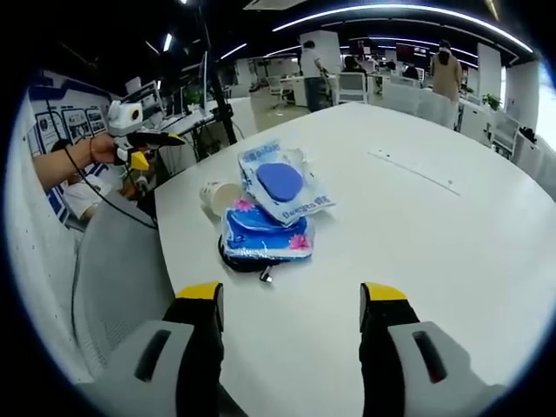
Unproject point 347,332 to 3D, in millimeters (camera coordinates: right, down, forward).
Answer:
(73, 160, 176)

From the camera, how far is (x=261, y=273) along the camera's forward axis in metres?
0.250

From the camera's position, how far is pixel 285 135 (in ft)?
2.183

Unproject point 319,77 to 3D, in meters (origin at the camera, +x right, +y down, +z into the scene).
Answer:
(0.629, -2.532, 3.048)

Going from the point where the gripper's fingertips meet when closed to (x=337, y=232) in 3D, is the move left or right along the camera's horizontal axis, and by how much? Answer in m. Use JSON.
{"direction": "right", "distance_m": 0.072}

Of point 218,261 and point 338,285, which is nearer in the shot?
point 338,285

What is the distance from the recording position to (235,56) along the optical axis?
392.5 cm

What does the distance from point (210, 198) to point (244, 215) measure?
3.98 inches

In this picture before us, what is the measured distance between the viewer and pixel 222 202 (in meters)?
0.351

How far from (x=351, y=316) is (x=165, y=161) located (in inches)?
78.60

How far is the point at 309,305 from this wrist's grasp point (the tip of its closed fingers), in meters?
0.119

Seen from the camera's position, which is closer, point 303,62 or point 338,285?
point 338,285

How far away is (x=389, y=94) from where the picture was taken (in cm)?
87.3

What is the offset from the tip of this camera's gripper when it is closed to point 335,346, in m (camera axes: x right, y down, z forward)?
(0.046, 0.118, 0.037)

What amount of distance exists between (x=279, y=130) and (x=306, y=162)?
31.4 cm

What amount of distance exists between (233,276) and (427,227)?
0.349 meters

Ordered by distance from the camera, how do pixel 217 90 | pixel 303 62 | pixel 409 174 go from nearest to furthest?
pixel 409 174 < pixel 217 90 < pixel 303 62

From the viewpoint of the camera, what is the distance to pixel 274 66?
14.373 feet

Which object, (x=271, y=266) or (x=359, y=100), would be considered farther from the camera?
(x=359, y=100)

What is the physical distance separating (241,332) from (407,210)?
0.350m

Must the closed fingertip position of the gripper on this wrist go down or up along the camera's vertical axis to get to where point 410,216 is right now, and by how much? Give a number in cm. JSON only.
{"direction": "up", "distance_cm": 2.9}

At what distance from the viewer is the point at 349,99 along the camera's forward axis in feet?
7.969

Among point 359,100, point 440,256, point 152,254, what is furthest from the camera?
point 359,100

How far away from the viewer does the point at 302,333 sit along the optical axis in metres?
0.186

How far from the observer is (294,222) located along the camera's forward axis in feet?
0.892

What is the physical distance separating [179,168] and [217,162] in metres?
1.361

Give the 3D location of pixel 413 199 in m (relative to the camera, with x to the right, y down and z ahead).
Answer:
(0.264, -0.007, 0.320)
